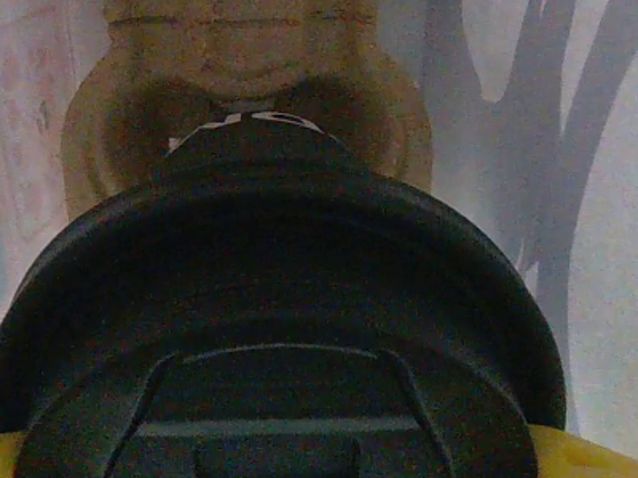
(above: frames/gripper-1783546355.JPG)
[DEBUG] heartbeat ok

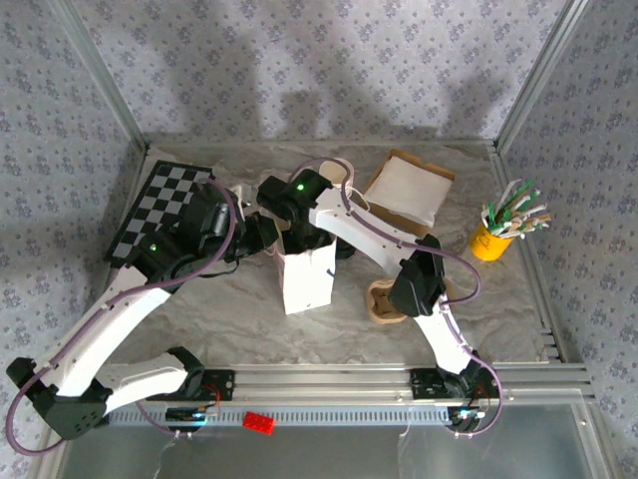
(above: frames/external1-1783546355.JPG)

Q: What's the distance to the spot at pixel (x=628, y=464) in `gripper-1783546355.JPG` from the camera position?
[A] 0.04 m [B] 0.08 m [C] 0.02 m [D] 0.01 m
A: B
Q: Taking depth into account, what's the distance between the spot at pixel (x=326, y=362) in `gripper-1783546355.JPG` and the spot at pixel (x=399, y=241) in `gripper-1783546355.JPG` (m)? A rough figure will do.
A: 0.02 m.
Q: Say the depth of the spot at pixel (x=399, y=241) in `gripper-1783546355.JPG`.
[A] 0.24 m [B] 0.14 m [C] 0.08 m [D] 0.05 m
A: C
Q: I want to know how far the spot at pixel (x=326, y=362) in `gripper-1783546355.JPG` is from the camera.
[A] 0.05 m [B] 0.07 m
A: B
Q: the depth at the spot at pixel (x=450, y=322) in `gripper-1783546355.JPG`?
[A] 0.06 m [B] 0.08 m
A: B
